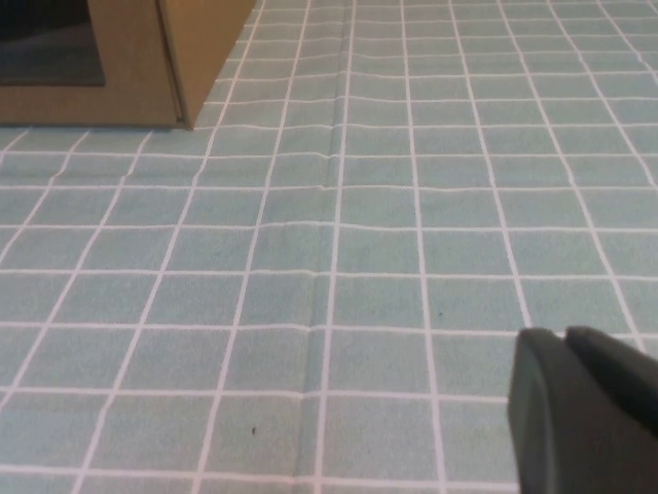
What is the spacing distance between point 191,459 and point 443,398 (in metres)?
0.108

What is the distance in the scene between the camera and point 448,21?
1.915 ft

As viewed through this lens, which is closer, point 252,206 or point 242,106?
point 252,206

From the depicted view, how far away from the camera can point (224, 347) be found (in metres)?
0.298

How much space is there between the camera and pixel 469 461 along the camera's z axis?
0.246 m

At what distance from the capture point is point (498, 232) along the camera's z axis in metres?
0.351

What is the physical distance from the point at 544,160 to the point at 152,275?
0.834 ft

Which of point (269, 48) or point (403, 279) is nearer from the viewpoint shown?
point (403, 279)

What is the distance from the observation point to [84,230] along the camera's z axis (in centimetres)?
37.3

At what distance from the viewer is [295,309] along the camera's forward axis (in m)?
0.314

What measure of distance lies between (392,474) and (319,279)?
116 millimetres

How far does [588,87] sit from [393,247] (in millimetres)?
238

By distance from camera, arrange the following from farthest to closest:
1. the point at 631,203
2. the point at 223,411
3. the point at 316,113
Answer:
1. the point at 316,113
2. the point at 631,203
3. the point at 223,411

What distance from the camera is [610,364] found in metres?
0.095

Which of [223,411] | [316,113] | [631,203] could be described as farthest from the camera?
[316,113]

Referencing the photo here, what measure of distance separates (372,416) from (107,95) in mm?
305

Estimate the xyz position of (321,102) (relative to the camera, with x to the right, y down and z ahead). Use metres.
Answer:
(0.000, -0.117, 0.479)

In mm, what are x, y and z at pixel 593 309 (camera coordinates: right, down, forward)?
(132, 27, 303)

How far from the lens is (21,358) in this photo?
299 millimetres

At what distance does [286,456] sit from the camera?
25.2 centimetres

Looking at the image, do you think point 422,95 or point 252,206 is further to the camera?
point 422,95

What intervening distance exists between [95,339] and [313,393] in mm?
113

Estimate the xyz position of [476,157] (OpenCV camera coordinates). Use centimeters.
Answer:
(10.2, -6.3, 40.9)
